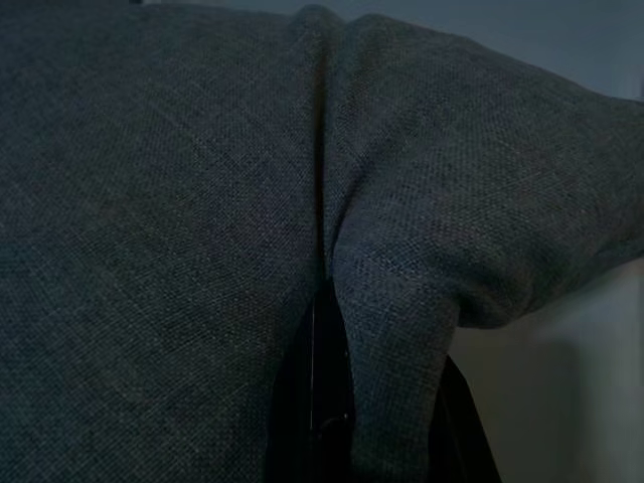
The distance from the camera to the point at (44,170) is 0.092 metres.
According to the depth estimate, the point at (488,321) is 0.080 metres from the camera.
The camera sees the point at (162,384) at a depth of 0.076 metres.
